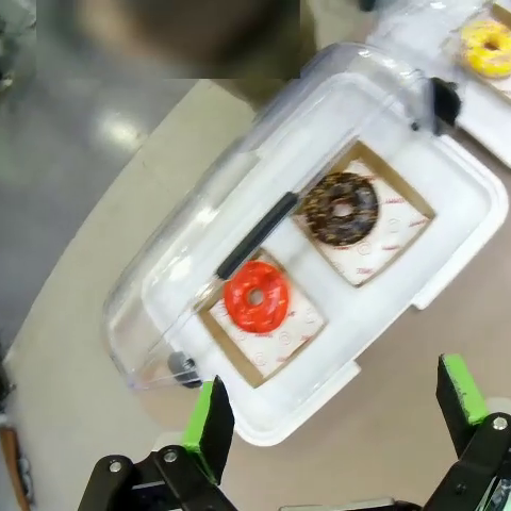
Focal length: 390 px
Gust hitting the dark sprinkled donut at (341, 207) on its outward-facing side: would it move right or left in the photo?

left

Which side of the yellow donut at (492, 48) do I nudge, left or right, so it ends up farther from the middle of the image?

left

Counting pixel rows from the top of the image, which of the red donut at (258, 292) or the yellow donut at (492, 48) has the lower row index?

the yellow donut

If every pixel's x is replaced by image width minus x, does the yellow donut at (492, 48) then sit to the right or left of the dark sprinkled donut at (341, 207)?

left

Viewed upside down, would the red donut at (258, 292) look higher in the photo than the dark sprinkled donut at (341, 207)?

yes

